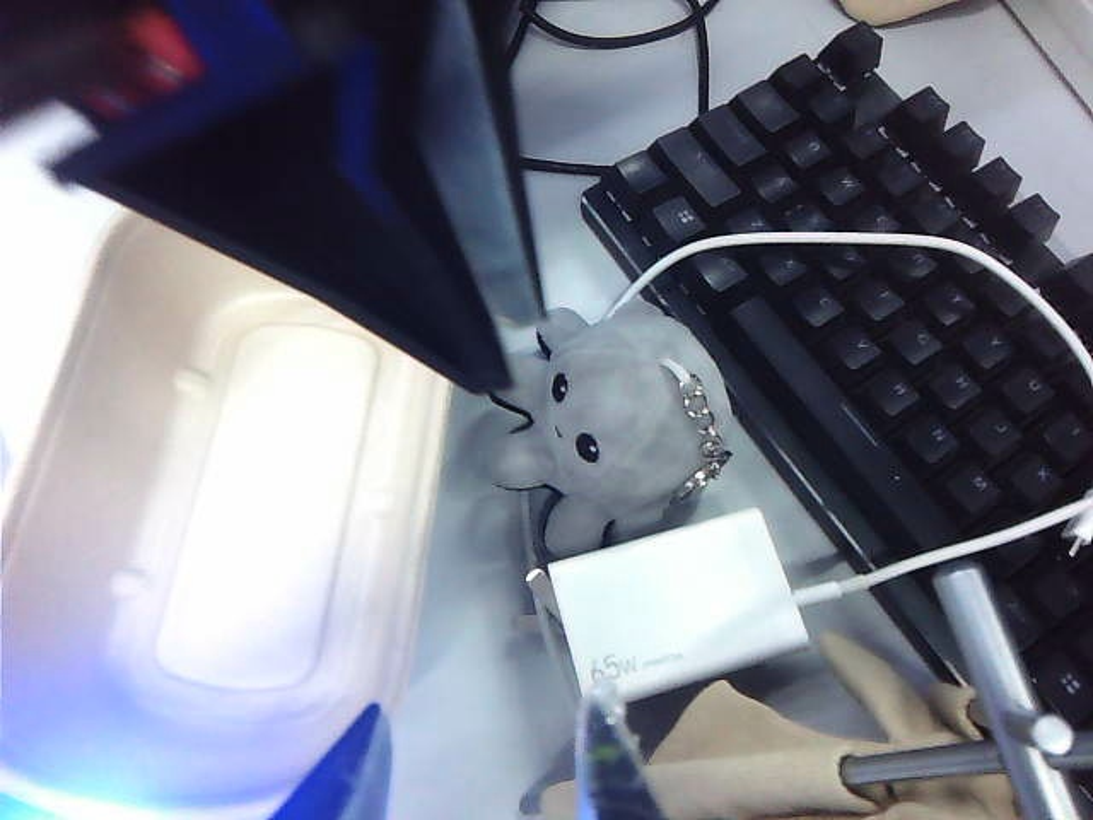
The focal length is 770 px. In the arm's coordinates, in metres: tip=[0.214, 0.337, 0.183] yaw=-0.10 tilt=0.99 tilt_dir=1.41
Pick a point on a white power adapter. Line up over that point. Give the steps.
White power adapter: pixel (666, 610)
Going straight down, the gripper lands at: (476, 743)
Offset right in the image ≈ 0.052 m
Offset up in the image ≈ 0.035 m
Image right, in the arm's axes = (cos(yaw), sin(yaw)) = (cos(-0.10), sin(-0.10)) = (0.995, -0.100)
Image up, in the arm's axes = (-sin(yaw), cos(yaw)) = (0.100, 0.995)
Move = offset right × image right + offset up × image up = 0.052 × (0.995, -0.100) + 0.035 × (0.100, 0.995) = (0.055, 0.030) m
Target = tip + move = (0.214, 0.337) + (0.055, 0.030) = (0.269, 0.367) m
Length of the move = √(0.055² + 0.030²) = 0.063 m
Already lined up (within 0.02 m)? 0.063 ≥ 0.02, so no
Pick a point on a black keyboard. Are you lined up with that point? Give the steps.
Black keyboard: pixel (900, 385)
Going straight down, the gripper lands at: (476, 743)
Offset right in the image ≈ 0.133 m
Offset up in the image ≈ 0.112 m
Image right, in the arm's axes = (cos(yaw), sin(yaw)) = (cos(-0.10), sin(-0.10)) = (0.995, -0.100)
Image up, in the arm's axes = (-sin(yaw), cos(yaw)) = (0.100, 0.995)
Move = offset right × image right + offset up × image up = 0.133 × (0.995, -0.100) + 0.112 × (0.100, 0.995) = (0.144, 0.098) m
Target = tip + move = (0.214, 0.337) + (0.144, 0.098) = (0.358, 0.435) m
Length of the move = √(0.144² + 0.098²) = 0.174 m
Lined up (within 0.02 m)? 0.174 ≥ 0.02, so no
